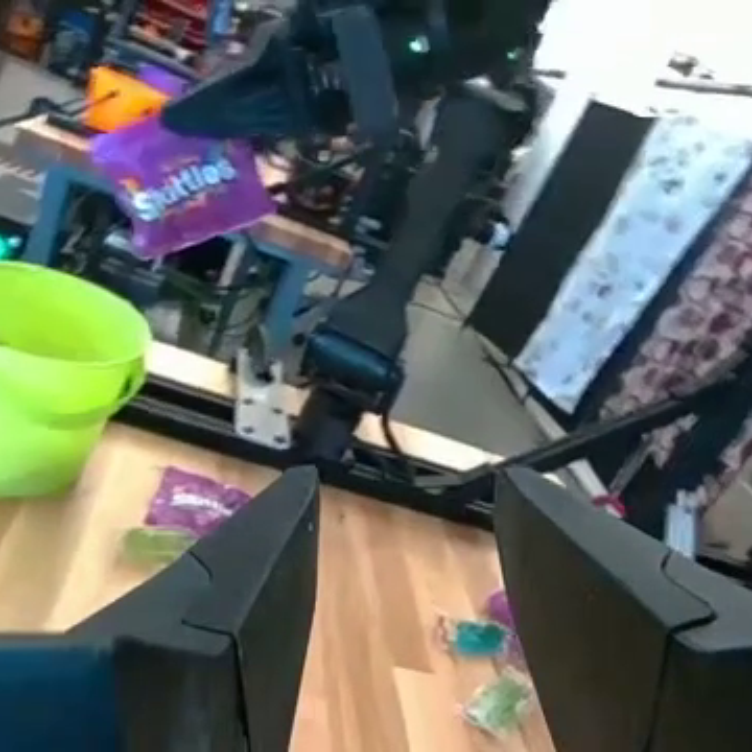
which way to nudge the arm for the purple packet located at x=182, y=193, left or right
Easy: left.
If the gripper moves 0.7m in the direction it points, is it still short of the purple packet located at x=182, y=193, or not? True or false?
false
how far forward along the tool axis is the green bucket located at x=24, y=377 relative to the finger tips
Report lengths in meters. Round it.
Approximately 0.28m.
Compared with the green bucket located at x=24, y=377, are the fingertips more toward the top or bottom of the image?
The fingertips are nearer the bottom of the image than the green bucket located at x=24, y=377.
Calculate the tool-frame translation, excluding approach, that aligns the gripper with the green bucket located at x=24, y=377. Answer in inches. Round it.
It's 8in left and 3in down in the gripper's frame.
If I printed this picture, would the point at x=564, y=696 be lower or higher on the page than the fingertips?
The point at x=564, y=696 is lower in the picture.
